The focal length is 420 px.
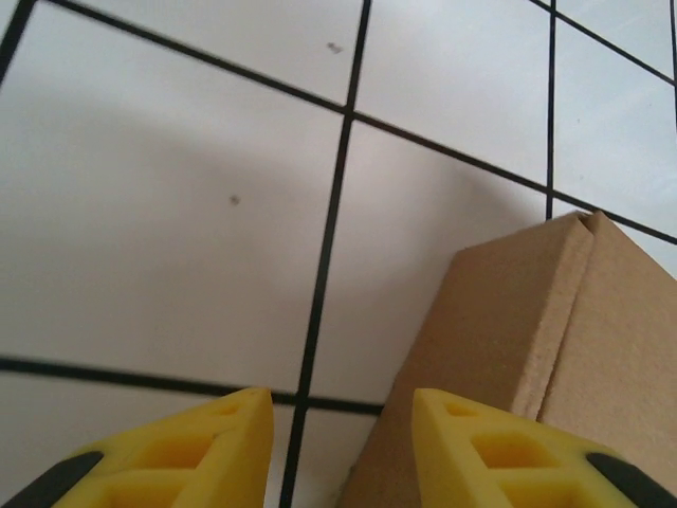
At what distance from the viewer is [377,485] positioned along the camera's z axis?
11.7cm

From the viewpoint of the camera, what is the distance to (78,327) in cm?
10.7

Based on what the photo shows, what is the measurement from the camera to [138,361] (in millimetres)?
111

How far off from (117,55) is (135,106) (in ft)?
0.054

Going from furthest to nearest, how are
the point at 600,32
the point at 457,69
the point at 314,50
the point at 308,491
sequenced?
the point at 600,32
the point at 457,69
the point at 314,50
the point at 308,491

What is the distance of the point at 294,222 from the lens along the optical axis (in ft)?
0.445

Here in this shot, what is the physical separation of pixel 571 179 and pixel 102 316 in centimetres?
19.8

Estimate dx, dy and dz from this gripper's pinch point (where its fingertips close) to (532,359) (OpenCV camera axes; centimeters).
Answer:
(4.6, -1.0, 0.6)

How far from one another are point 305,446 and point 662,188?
0.743ft

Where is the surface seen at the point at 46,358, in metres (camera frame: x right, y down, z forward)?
(-0.073, 0.025, 0.103)

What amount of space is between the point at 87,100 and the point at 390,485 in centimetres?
13.7

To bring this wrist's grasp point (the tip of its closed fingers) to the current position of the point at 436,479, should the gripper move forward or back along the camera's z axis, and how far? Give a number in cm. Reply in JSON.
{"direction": "back", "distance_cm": 1.8}

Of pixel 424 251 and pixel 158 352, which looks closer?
pixel 158 352

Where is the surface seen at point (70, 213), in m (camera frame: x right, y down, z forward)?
(-0.071, -0.012, 0.111)

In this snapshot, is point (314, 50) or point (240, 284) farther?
point (314, 50)

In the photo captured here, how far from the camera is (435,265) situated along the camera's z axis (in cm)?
15.4

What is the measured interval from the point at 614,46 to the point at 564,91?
5.8 cm

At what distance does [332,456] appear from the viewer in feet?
0.417

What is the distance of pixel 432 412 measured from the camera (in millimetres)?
79

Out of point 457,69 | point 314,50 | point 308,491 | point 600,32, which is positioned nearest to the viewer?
point 308,491

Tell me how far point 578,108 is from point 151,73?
7.58 inches

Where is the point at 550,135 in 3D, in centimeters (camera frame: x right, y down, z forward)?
(9.9, -5.6, 19.3)

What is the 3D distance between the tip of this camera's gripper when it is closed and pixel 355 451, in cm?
4.6

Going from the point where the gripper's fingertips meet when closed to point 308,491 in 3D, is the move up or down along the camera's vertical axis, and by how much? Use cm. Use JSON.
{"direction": "down", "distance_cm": 3.5}

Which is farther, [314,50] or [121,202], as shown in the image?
[314,50]

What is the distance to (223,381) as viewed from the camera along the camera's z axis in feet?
0.390

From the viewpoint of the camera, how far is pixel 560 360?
0.334ft
